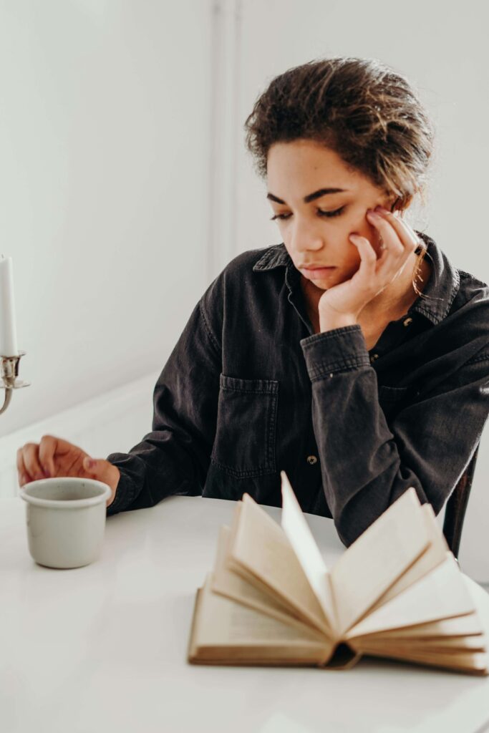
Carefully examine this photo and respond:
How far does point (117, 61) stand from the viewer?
200 centimetres

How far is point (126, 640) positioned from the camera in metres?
0.79

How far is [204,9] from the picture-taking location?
239 cm

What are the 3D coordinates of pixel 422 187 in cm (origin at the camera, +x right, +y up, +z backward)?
(26, 26, -121)

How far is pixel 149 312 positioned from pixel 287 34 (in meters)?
0.92

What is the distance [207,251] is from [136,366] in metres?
0.52

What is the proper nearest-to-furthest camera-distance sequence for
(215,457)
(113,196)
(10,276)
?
(10,276) → (215,457) → (113,196)

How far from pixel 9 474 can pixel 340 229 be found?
2.87 ft

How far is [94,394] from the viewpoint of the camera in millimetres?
2070

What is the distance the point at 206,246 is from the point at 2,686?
1992 mm

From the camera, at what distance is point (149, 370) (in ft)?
7.70

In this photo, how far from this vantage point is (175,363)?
1369 mm

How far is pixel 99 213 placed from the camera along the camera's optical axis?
2.00 m

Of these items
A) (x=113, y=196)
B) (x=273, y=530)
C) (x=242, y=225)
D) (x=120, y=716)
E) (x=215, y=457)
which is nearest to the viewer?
(x=120, y=716)

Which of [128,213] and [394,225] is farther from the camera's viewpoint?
[128,213]

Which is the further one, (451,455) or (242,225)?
(242,225)

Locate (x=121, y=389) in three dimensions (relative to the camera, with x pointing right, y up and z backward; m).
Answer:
(-0.32, -0.06, -2.13)

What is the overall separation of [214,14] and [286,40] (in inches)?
8.9

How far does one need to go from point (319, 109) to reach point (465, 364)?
16.3 inches

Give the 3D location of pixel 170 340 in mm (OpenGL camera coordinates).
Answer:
(-216, 77, -2441)

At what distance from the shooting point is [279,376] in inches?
51.6

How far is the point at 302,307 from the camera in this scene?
51.8 inches

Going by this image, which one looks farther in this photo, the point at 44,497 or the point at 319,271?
the point at 319,271
